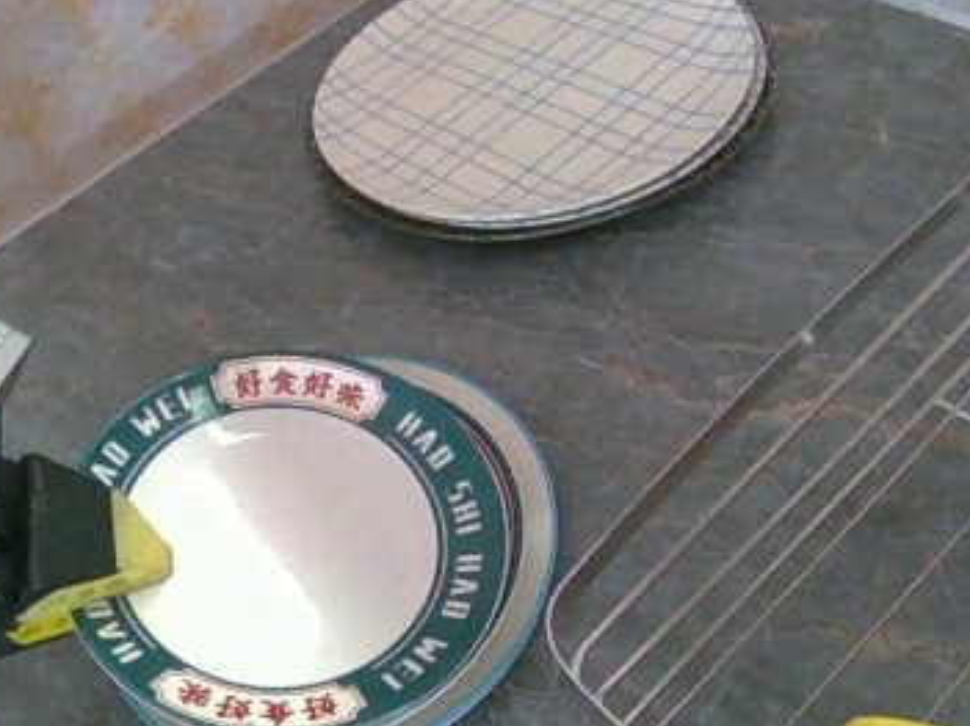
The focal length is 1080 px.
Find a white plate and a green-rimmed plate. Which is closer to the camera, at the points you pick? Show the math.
White plate: at (545, 86), depth ~ 62.2 cm
Green-rimmed plate: at (324, 501), depth ~ 47.2 cm
Depths: 47.2 < 62.2
Closer: green-rimmed plate
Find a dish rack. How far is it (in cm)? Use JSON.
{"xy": [957, 514], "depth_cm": 42.5}
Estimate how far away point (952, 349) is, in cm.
47.5
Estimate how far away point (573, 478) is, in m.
0.481
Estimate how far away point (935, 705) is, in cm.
38.2
